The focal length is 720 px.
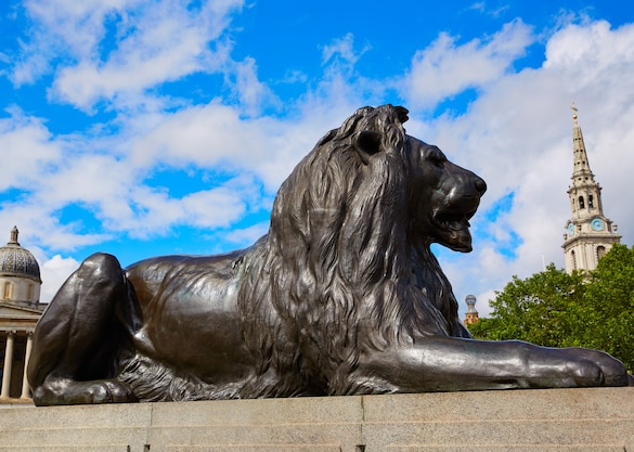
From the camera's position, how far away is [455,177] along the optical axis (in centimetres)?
514

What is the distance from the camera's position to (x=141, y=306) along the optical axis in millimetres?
5459

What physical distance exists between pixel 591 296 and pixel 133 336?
31.0 meters

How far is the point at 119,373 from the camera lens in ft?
17.5

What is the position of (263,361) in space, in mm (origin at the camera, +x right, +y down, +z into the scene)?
(-345, 879, 4694)

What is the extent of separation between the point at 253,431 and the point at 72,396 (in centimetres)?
164

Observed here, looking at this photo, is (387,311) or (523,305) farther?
(523,305)

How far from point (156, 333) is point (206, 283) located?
542mm

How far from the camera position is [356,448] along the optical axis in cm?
378

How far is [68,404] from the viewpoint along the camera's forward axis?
5063 millimetres

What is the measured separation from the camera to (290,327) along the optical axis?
4.56 m

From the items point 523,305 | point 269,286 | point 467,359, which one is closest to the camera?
point 467,359

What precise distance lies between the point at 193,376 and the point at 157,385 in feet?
0.97

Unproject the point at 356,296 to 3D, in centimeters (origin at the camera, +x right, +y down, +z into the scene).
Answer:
(24, 43, 439)

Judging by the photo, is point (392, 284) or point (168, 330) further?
point (168, 330)

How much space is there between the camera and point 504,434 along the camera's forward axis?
348cm

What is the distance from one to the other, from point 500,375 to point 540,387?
0.21 metres

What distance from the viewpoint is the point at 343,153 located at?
4.96 metres

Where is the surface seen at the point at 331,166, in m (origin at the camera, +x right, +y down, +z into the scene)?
(0.10, -0.40, 4.88)

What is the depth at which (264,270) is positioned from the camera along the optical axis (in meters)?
4.86

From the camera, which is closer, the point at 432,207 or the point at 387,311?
the point at 387,311

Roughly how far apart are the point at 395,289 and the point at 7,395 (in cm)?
6972

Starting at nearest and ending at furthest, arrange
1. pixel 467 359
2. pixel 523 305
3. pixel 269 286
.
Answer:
pixel 467 359 < pixel 269 286 < pixel 523 305
